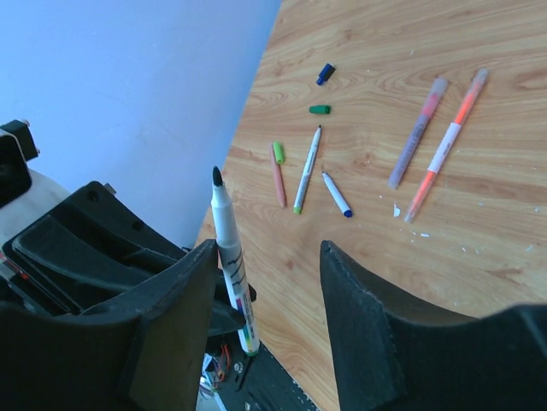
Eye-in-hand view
real distance the spot at [243, 21] to the spot at [433, 103]: 58 cm.
nearer to lens (the spot at [79, 20] / the spot at [494, 89]): The spot at [494, 89].
the spot at [243, 21] depth from viewpoint: 76 cm.
